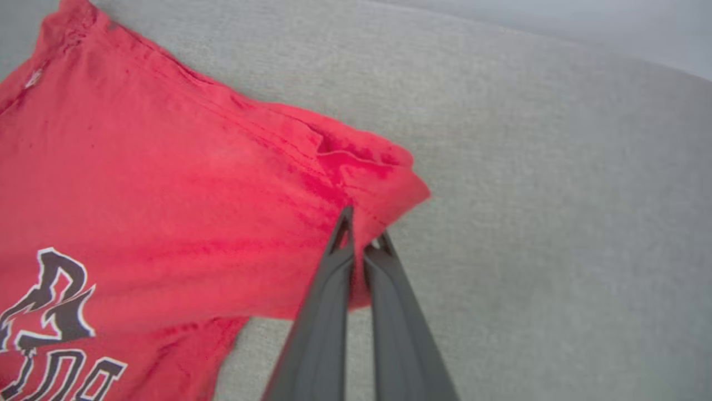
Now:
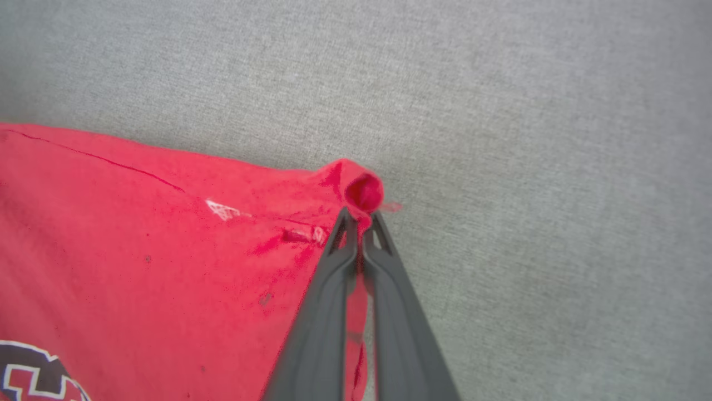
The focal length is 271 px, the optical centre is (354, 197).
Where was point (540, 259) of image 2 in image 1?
[448, 338]
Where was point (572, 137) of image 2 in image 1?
[468, 234]
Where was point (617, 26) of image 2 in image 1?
[505, 127]
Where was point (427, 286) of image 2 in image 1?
[360, 372]
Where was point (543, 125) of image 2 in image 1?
[444, 225]
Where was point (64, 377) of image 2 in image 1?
out of view
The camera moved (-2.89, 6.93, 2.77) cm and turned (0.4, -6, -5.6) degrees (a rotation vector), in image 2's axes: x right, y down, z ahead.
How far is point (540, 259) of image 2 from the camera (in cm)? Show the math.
In image 1: (448, 338)
Lens distortion: small
With the camera's turn undone = (448, 338) rotated by (-0.4, 6, 5.6) degrees = (466, 357)
Shift in y = 357 - 259 = 98 px
Pixels from centre = 357 - 197 = 160 px
Depth = (focal length * move down - pixels from centre * move ahead) / shift = (271 * 6.93 - 160 * 2.77) / 98 = (1878.03 - 443.2) / 98 = 1434.83 / 98 = 14.6 cm
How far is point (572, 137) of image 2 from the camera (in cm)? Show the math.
In image 1: (468, 234)
Lens distortion: small
With the camera's turn undone = (468, 234) rotated by (-0.4, 6, 5.6) degrees = (499, 251)
Shift in y = 251 - 137 = 114 px
Pixels from centre = 251 - 197 = 54 px
Depth = (focal length * move down - pixels from centre * move ahead) / shift = (271 * 6.93 - 54 * 2.77) / 114 = (1878.03 - 149.58) / 114 = 1728.45 / 114 = 15.2 cm
